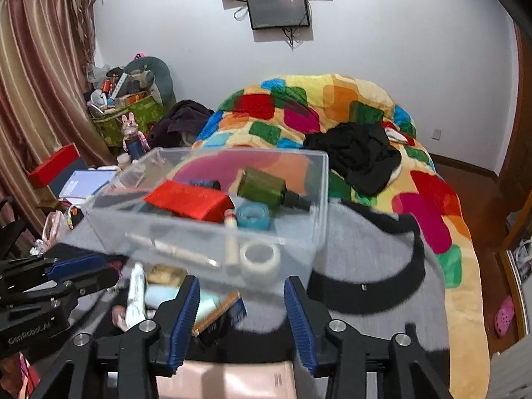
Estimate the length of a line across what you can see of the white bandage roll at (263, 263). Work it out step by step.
Real span: about 3.2 cm
Edge pixels: (239, 260), (279, 266)
Span in pixels = sqrt((279 - 239)^2 + (266 - 260)^2) = 40 px
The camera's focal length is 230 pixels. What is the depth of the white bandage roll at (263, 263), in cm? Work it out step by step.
Depth = focal length * real span / span in pixels = 230 * 3.2 / 40 = 18.4 cm
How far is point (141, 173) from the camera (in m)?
0.307
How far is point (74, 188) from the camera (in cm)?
77.5
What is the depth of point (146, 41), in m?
1.333
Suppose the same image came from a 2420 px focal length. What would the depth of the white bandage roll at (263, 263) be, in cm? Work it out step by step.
Depth = focal length * real span / span in pixels = 2420 * 3.2 / 40 = 193.6 cm
